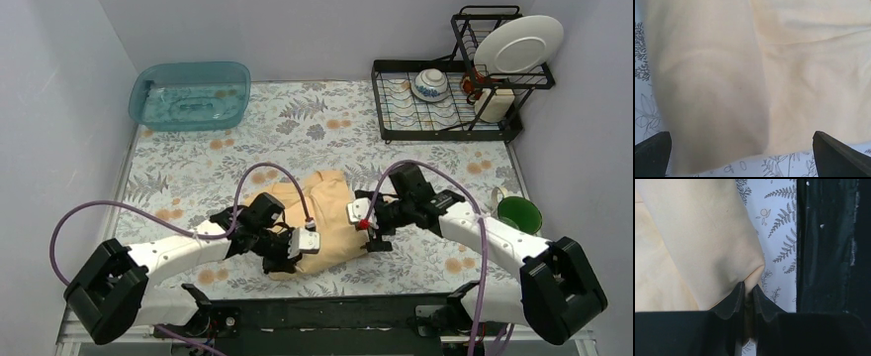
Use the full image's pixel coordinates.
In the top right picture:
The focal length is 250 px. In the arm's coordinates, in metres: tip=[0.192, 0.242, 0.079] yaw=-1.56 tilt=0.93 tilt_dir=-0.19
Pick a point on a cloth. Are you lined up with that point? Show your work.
Cloth: at (795, 45)
Spot straight below the gripper: (727, 132)
Offset right in the image ≈ 0.058 m
Offset up in the image ≈ 0.071 m
Image right, in the arm's axes = (cos(yaw), sin(yaw)) = (cos(-1.56), sin(-1.56)) = (0.011, -1.000)
Image up, in the arm's axes = (-sin(yaw), cos(yaw)) = (1.000, 0.011)
Move = offset right · image right + offset up · image up = 0.058 · (0.011, -1.000) + 0.071 · (1.000, 0.011) = (0.072, -0.057) m
New position = tip + move = (0.192, 0.242) + (0.072, -0.057) = (0.264, 0.185) m
Length of the move = √(0.072² + (-0.057)²) = 0.092 m
Lined up (within 0.02 m)? 0.092 ≥ 0.02, so no
